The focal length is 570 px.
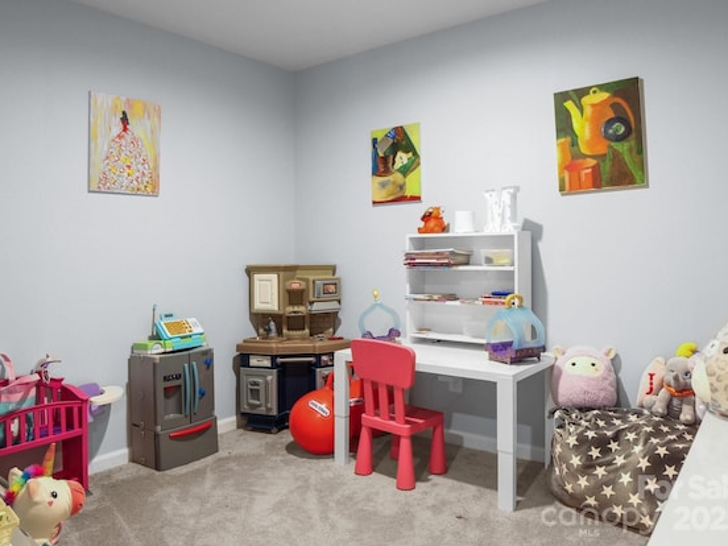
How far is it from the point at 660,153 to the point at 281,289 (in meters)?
2.37

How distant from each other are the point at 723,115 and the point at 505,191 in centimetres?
107

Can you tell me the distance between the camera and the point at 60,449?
3.02m

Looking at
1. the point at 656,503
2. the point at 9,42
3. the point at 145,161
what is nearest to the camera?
the point at 656,503

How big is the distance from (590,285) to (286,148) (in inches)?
95.3

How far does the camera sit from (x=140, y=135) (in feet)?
11.2

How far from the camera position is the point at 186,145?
368cm

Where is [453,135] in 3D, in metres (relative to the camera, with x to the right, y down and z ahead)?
(0.55, -0.86, 3.59)

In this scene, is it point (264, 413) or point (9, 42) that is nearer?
point (9, 42)

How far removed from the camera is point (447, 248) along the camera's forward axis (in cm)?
357

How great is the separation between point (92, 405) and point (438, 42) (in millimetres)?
2971

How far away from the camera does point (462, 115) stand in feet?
11.7

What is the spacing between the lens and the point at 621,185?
299 centimetres

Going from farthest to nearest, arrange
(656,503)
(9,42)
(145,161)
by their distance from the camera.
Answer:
(145,161) > (9,42) > (656,503)

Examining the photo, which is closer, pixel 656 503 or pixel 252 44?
pixel 656 503

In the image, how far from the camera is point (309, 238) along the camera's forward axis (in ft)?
14.2

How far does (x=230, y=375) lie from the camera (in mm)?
3974

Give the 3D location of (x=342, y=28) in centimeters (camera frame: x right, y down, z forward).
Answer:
(-14, -153, 359)

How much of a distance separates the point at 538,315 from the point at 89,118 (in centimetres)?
277

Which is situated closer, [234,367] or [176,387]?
[176,387]

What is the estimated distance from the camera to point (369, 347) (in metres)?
2.99

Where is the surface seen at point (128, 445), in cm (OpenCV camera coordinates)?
(-139, 102, 336)

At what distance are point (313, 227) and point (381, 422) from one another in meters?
1.80
